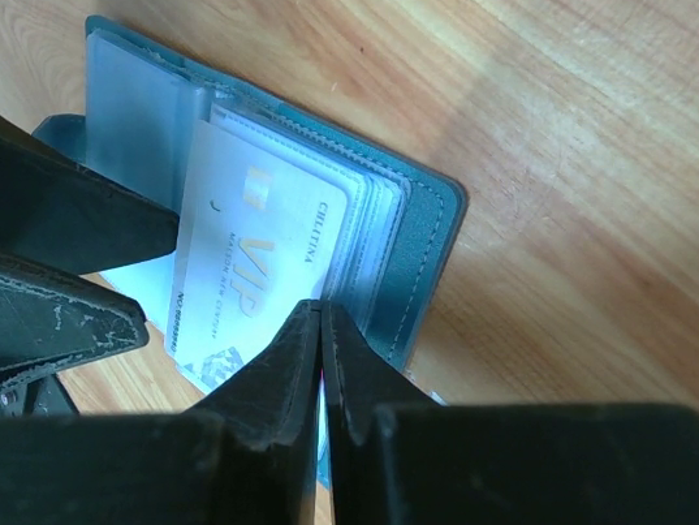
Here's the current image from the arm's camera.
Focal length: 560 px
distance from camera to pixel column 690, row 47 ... 91 millimetres
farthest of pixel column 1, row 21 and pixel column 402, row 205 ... pixel column 1, row 21
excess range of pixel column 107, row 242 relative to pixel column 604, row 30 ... 79 millimetres
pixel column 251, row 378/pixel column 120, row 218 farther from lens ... pixel column 120, row 218
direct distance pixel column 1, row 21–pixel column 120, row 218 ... 164 millimetres
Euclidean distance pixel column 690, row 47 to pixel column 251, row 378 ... 90 millimetres
